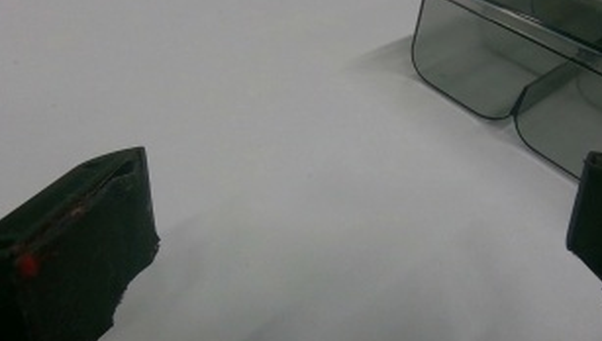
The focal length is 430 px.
Is the spot at 544,257 nearer the camera than the spot at 334,55 is?
=> Yes.
Is the spot at 530,310 less than 25 cm away from where the picture was taken?
=> Yes.
How far is the tray at 583,63 located from the spot at 340,146 (cm)?
=> 9.6
please estimate depth for the tray at 583,63
Measure in cm.
=> 14.8
What is the distance between the camera and the spot at 381,67 (cm)?
=> 22.2
what depth is the spot at 340,146 at
Measure in cm.
=> 17.9
